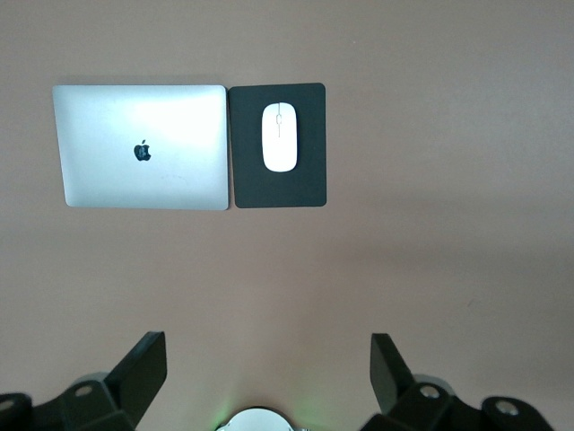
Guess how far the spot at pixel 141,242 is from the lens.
It's roughly 65 centimeters from the lens.

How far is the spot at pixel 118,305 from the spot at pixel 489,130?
Approximately 75 centimeters.

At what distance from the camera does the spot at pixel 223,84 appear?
58 centimeters or so.

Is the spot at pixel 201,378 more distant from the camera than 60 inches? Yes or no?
no

